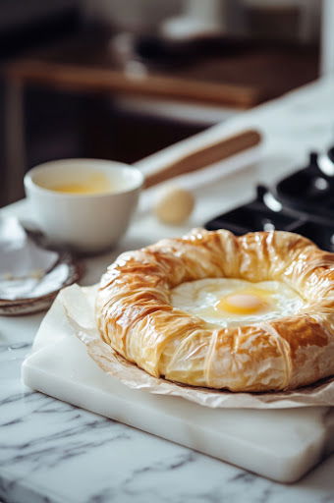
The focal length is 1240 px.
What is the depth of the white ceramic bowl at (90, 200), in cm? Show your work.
Edges: (23, 183), (143, 183)
Real size ≈ 13.1 cm
Apparent size = 143 - 23 = 120 px
Distance = focal length · real size / apparent size = 1240 · 13.1 / 120 = 135.4 cm
